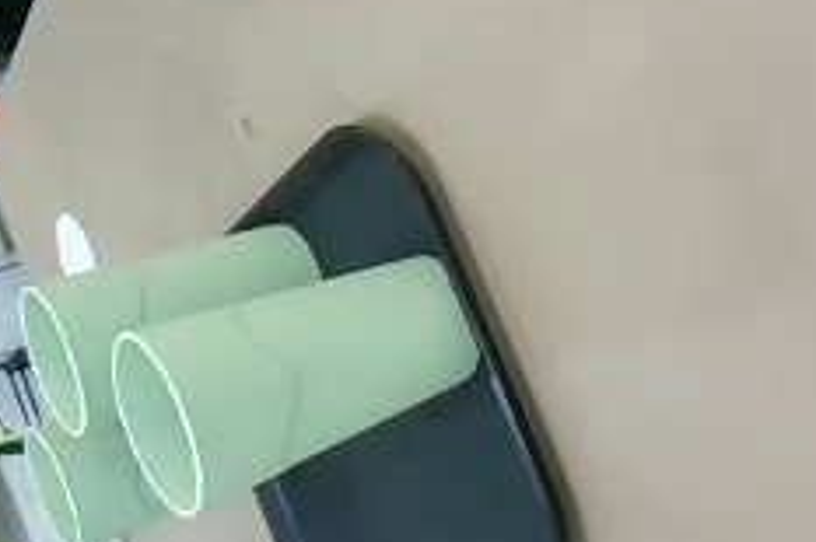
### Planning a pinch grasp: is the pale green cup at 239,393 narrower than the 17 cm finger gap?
Yes

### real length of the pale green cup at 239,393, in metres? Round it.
Around 0.17 m

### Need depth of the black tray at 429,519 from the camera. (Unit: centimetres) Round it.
Around 70 cm

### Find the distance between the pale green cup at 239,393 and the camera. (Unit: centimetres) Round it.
Around 53 cm

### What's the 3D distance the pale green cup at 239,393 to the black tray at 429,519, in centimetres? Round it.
Around 21 cm

